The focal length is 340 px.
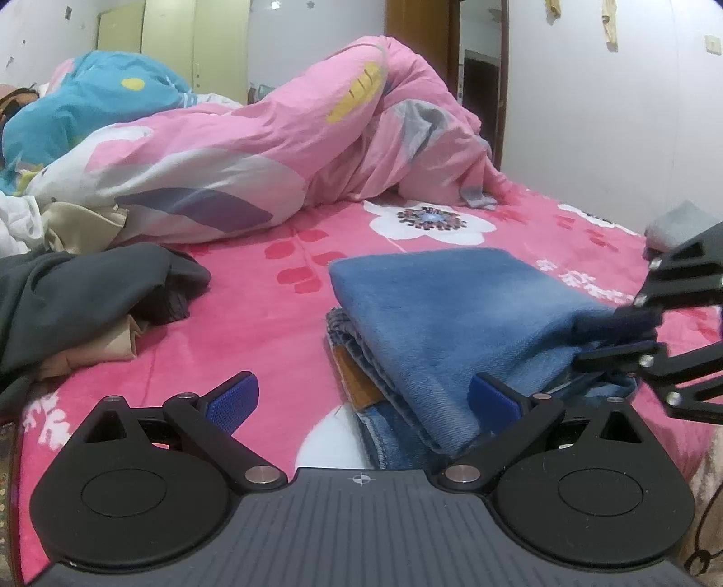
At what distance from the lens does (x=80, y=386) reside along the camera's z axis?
189 millimetres

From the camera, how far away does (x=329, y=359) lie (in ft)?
0.852

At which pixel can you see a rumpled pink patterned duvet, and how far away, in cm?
(280, 149), 43.2 cm

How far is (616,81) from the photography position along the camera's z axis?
105.9 centimetres

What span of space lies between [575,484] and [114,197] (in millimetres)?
548

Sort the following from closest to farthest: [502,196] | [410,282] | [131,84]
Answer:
[410,282] < [131,84] < [502,196]

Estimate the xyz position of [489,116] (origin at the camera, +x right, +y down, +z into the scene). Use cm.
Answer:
(93.3, -137.8, 216.6)

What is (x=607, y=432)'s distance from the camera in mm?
75

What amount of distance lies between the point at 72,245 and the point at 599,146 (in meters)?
1.984

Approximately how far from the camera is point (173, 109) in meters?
0.566

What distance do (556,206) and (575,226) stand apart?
0.195 meters

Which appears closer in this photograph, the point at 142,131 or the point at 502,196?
the point at 142,131

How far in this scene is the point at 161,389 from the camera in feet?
0.698

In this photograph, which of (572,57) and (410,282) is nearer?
(410,282)

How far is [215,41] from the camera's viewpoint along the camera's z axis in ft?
4.508

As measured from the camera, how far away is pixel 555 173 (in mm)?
1545

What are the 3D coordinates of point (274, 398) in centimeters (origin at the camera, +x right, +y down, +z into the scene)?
(-6.0, 6.6, 21.9)

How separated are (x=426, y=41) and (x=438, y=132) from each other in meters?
1.926
